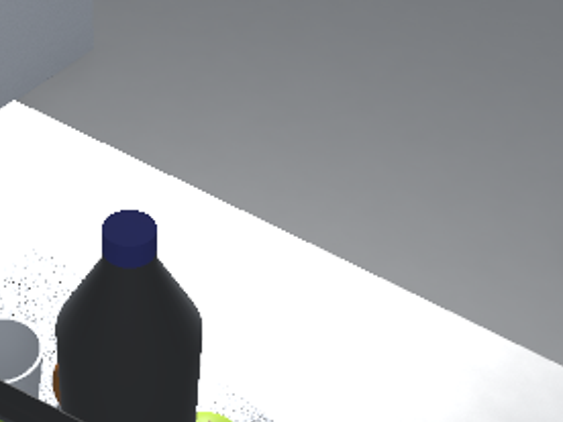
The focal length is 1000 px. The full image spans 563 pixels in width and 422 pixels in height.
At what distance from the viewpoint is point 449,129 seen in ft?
7.533

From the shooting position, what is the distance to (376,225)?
2.028 metres

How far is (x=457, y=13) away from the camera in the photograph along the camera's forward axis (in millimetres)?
2683

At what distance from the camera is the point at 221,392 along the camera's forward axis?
0.848 meters
